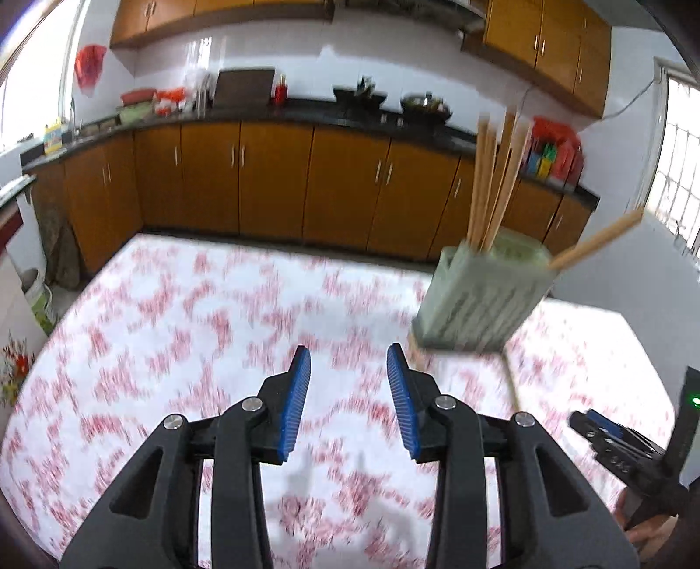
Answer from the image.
### How far from the camera would you say pixel <542, 206> is? (in m)
Looking through the camera, pixel <542, 206> is about 1.33 meters away.

### Relative to the camera, is pixel <333, 194> farther off than pixel <278, 407>? Write 1 for yes and 0 for no.
1

### What's the depth to pixel <403, 166>? (in m)
The range from the camera to pixel <403, 166> is 1.26 meters.

### what depth is pixel <236, 145> at
(in m)
The camera depth at pixel <236, 145> is 1.17 meters.

### What is the depth separation between pixel <266, 299> and pixel <565, 294>, the farther of the two? (in m)
Along the viewing axis, pixel <565, 294> lies beyond pixel <266, 299> by 1.25 meters.

### If I drew a straight line from pixel <565, 294> to pixel <278, 407>, how long would it be? (in m)
A string stretched from pixel <565, 294> to pixel <278, 407> would measure 2.24 meters.

